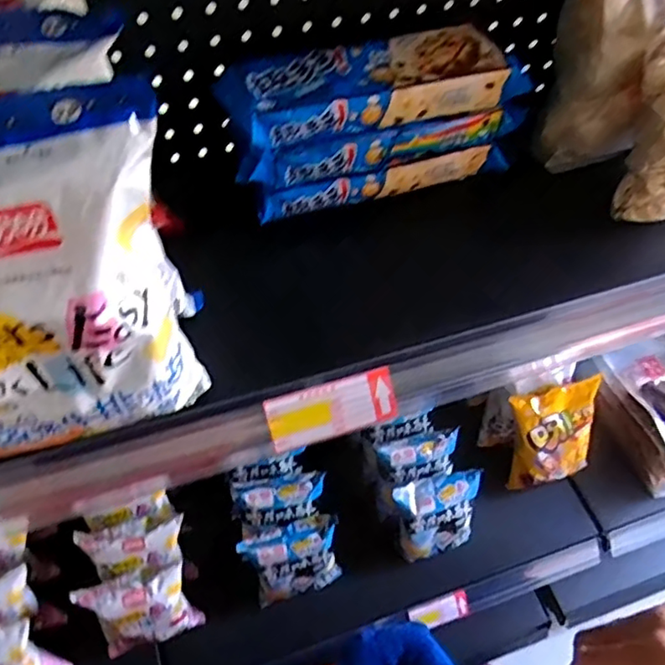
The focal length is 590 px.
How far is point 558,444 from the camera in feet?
2.970

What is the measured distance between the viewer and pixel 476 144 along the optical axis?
499 mm

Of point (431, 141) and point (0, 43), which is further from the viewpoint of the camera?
point (431, 141)

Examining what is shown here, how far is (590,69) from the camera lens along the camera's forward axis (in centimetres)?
47.8

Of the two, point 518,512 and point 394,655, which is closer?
point 394,655

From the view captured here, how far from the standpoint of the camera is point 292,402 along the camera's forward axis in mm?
418

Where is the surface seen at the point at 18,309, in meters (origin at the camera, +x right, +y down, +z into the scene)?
(-0.142, -0.010, 0.268)

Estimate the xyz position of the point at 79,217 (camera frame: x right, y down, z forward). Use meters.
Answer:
(-0.109, -0.050, 0.255)

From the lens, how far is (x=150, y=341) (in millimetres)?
323

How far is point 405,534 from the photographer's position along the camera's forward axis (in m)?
0.854

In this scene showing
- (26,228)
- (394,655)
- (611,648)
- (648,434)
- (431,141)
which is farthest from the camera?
(648,434)

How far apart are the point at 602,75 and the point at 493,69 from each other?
10.3 centimetres

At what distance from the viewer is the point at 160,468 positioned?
42.4 centimetres

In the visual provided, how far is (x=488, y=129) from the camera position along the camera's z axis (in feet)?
1.610

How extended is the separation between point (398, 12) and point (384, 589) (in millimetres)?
838

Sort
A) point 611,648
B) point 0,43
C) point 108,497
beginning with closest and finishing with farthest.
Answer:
point 0,43
point 611,648
point 108,497

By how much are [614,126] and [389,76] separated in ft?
0.719

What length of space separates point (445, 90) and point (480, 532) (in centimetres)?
77.6

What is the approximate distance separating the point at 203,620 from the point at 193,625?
20mm

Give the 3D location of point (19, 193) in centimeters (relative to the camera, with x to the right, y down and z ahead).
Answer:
(-12.9, -5.8, 24.4)

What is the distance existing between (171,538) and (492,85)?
68.0 cm

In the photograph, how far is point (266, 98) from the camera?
0.415 meters

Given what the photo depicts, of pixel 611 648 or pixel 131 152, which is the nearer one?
pixel 131 152
